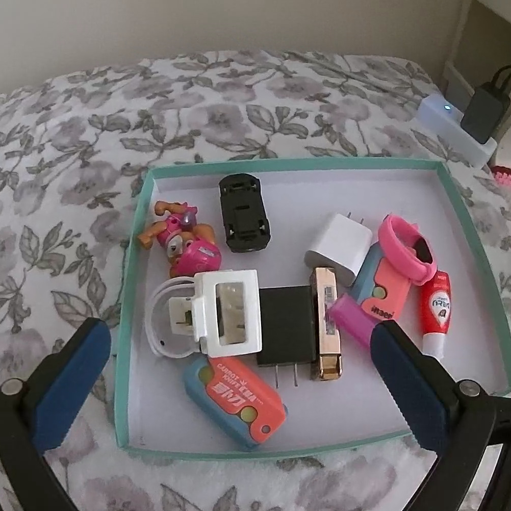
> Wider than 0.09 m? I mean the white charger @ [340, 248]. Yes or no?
No.
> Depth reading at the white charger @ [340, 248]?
The camera sees the white charger @ [340, 248] at a depth of 0.225 m.
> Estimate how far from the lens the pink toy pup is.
The distance between the lens and the pink toy pup is 0.215 m.
